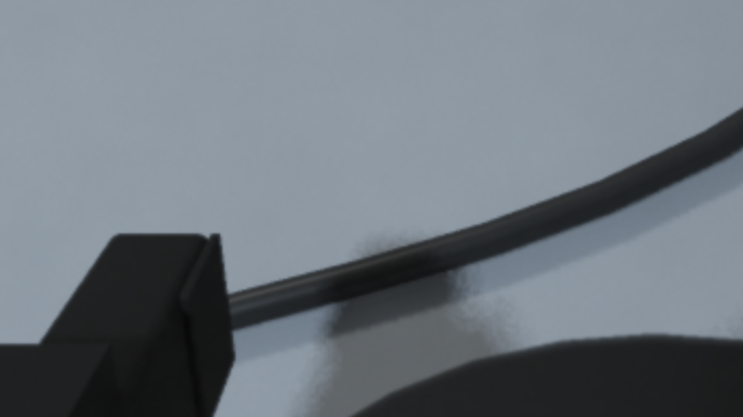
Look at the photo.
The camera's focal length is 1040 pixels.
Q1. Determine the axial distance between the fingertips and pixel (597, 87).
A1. 78 mm

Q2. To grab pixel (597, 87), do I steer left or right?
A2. right

